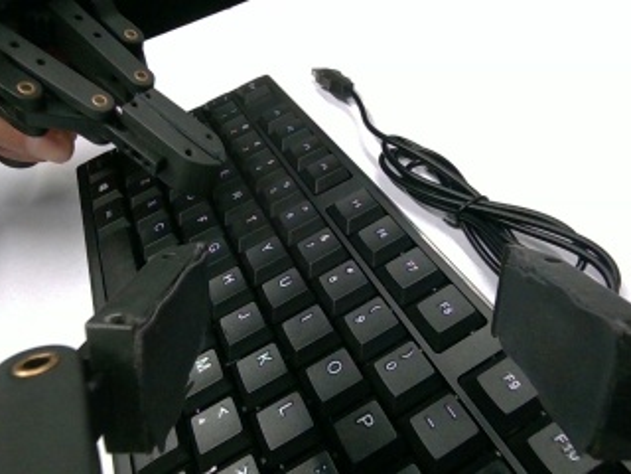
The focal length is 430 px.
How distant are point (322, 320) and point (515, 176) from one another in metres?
0.12

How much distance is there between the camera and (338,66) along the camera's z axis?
0.960 feet

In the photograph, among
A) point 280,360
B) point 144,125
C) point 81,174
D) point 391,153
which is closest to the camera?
point 280,360

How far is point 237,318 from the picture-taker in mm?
152

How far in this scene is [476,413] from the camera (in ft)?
0.39

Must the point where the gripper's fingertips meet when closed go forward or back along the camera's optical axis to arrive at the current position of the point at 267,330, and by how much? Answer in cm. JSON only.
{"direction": "forward", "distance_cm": 3.5}

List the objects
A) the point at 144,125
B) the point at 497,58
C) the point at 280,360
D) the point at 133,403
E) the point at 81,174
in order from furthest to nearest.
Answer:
the point at 497,58, the point at 81,174, the point at 144,125, the point at 280,360, the point at 133,403

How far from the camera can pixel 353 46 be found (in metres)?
0.31

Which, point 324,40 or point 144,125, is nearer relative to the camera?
point 144,125

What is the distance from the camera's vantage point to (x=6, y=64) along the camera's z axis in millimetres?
152

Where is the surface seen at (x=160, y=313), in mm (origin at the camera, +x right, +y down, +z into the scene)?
(-24, 12, 66)

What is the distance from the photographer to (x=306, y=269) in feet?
0.53

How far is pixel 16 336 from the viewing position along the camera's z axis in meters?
0.19

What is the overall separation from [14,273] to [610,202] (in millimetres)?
285

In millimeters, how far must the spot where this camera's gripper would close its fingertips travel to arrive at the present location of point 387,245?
49

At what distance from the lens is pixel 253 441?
0.13m

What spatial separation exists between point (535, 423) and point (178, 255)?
0.10 m

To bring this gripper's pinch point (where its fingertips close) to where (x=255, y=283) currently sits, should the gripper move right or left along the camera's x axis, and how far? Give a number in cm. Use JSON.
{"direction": "left", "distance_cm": 3.0}

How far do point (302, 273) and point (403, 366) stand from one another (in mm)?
55

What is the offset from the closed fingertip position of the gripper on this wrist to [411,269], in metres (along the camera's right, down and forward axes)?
(0.026, 0.005, 0.036)

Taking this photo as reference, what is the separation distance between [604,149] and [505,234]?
0.08m

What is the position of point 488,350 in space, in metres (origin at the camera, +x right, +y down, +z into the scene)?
(0.051, 0.034, 0.128)

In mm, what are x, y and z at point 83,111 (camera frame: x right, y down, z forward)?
(-87, -47, 159)

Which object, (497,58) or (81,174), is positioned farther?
(497,58)

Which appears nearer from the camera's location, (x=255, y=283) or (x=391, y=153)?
(x=255, y=283)

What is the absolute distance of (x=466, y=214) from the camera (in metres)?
0.17
